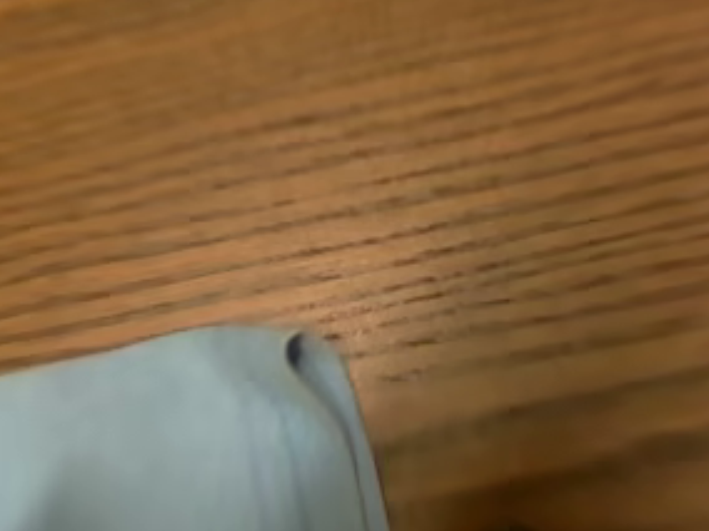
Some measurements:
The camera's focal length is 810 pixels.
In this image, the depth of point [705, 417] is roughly 13.0 cm.
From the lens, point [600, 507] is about 12.7 cm away.
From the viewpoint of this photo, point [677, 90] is 14.2 cm away.
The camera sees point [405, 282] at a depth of 13.5 cm.
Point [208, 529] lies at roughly 12.6 cm from the camera.
